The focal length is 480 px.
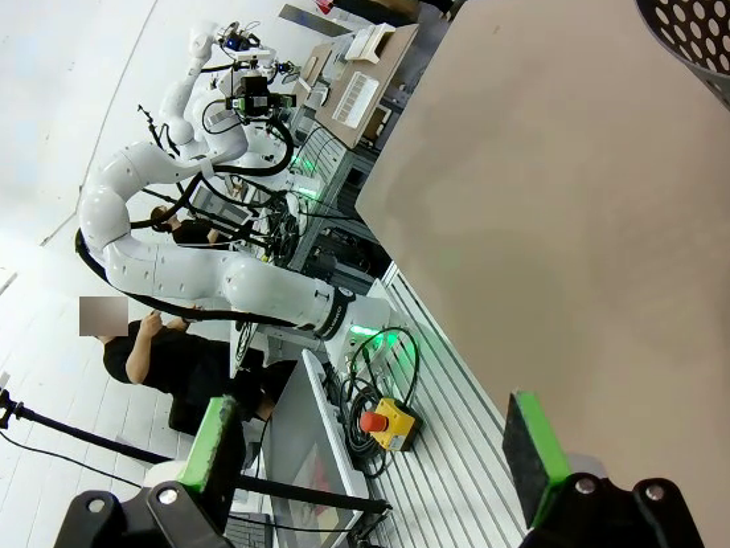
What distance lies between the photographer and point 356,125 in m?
2.02

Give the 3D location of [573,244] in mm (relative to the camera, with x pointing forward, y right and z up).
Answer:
(511, 238, 34)

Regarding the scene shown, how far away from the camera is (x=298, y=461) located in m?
1.16

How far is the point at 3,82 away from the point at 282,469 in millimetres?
4132

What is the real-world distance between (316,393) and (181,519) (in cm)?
115.6

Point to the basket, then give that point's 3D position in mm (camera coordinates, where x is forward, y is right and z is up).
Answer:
(714, 24), at (269, 280, 199)

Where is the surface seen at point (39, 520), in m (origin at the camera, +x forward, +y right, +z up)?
(1.661, -1.534, -1.165)

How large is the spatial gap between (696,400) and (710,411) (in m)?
0.02

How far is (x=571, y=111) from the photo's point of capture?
58.0 centimetres

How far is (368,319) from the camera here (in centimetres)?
108.0

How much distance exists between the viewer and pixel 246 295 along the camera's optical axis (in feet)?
3.11

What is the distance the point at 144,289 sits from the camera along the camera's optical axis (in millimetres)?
897

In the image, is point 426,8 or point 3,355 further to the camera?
point 426,8

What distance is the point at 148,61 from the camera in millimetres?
3436

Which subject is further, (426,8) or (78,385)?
(426,8)

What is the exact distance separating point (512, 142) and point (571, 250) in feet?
0.80

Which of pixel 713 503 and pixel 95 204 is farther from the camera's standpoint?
pixel 95 204

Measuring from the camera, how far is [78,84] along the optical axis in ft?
10.95
